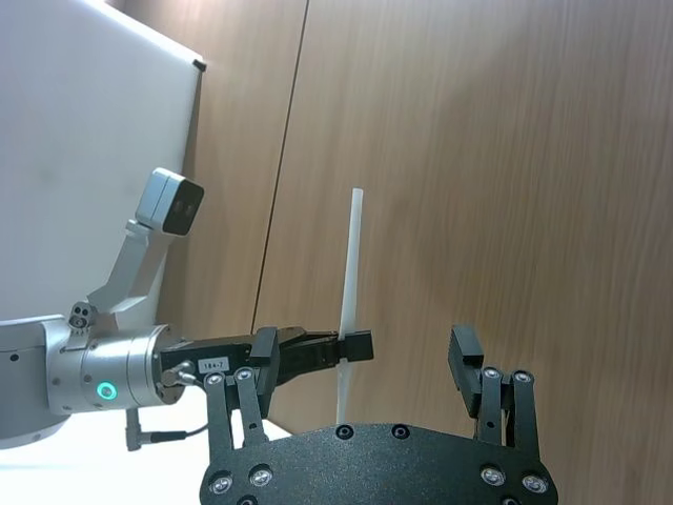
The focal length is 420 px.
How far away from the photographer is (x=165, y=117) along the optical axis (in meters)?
0.919

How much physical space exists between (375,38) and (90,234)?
67.1 centimetres

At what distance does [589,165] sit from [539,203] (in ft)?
0.186

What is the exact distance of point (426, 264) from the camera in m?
0.518

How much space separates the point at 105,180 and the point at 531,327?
0.832 m

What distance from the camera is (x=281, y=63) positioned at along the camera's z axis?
76.3 centimetres

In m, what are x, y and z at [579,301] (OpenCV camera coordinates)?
(0.233, 0.048, 0.395)

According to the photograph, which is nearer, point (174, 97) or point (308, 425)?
point (308, 425)

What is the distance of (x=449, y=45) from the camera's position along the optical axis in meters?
0.525

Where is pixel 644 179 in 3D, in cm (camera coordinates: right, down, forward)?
(27.8, -6.5, 37.1)

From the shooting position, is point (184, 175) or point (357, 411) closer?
point (357, 411)

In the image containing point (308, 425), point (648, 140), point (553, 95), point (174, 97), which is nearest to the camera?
point (648, 140)

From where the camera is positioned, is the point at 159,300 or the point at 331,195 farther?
the point at 159,300

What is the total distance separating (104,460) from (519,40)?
730 millimetres

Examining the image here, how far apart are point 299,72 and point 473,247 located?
0.460 m

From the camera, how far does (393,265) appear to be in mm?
553

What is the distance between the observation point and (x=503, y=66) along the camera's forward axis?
1.560ft

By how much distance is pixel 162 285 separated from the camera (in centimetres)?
101.7

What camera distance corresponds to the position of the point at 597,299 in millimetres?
385

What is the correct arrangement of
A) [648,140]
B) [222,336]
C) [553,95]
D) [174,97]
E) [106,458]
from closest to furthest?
[648,140] → [553,95] → [106,458] → [222,336] → [174,97]

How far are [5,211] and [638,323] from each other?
37.35 inches

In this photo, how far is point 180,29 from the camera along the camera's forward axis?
3.526 ft

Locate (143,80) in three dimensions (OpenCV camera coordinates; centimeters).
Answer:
(-41.0, -36.3, 87.1)
